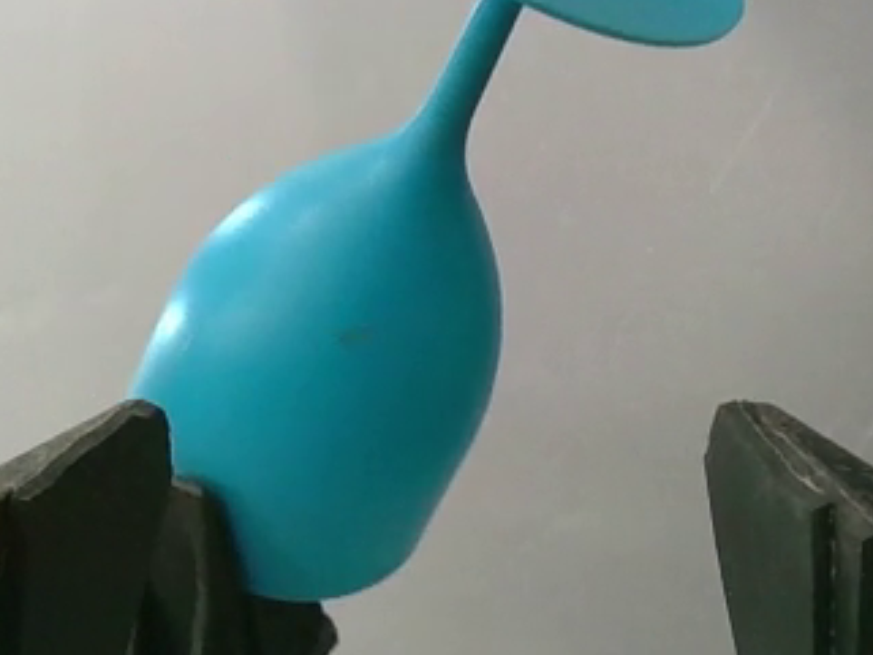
Along the line the hand is pointing, how far ahead of the fingertips does the stem lie?
(a) 0.03 meters
(b) 0.11 meters
(c) 0.05 meters
(d) 0.07 meters
(d)
